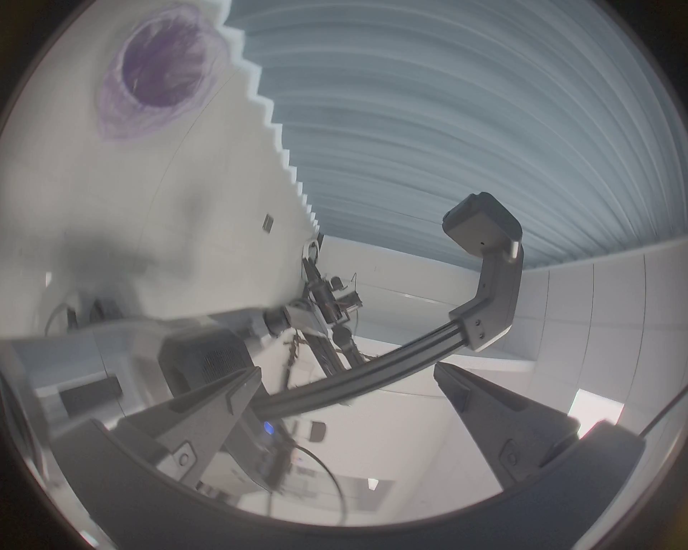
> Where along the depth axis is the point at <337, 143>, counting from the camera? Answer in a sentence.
Looking through the camera, the point at <337, 143> is about 0.975m away.
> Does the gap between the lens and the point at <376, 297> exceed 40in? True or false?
true
